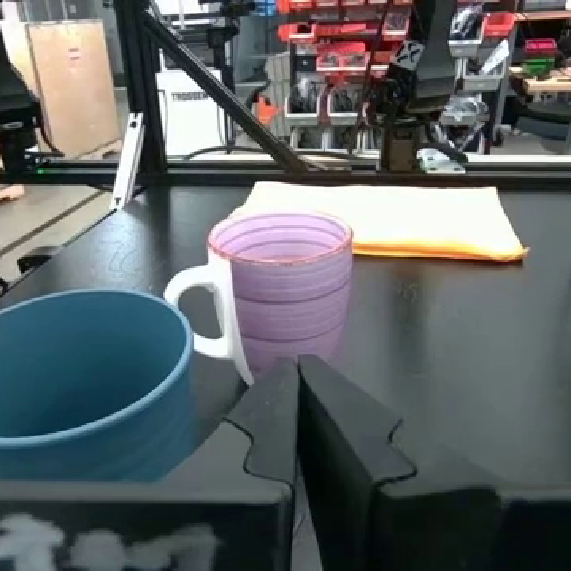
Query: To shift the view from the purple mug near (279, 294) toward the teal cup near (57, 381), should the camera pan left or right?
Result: left
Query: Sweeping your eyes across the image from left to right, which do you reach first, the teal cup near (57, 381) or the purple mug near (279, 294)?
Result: the teal cup
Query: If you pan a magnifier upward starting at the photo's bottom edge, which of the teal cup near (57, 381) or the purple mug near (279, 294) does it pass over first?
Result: the teal cup
